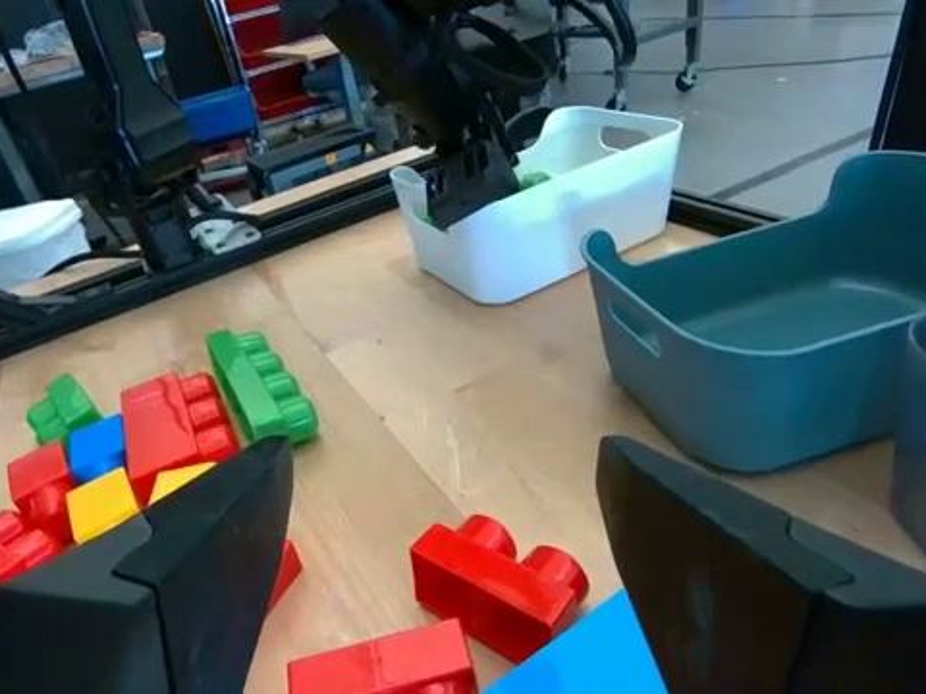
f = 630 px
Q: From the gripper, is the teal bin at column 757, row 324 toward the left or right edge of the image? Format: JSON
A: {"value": "right"}
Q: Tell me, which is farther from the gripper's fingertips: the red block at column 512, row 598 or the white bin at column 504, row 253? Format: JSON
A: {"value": "white bin"}
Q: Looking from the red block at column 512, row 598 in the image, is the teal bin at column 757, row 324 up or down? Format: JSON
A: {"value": "up"}
